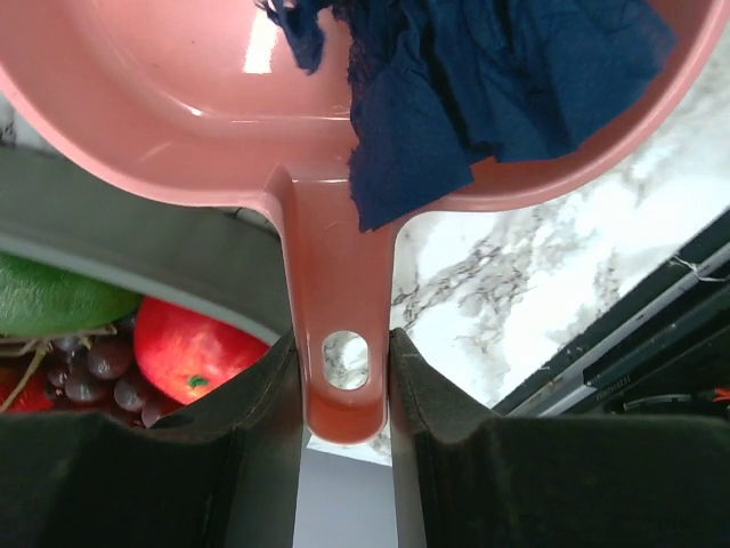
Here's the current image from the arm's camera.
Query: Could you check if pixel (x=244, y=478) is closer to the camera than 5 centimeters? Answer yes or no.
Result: no
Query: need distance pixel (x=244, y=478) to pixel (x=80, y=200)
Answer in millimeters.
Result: about 154 millimeters
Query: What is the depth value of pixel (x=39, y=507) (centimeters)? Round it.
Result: about 3 centimeters
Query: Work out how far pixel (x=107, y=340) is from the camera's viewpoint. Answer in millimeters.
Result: about 219 millimeters
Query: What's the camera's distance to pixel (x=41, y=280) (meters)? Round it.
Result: about 0.17 meters
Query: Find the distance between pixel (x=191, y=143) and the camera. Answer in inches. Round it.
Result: about 4 inches
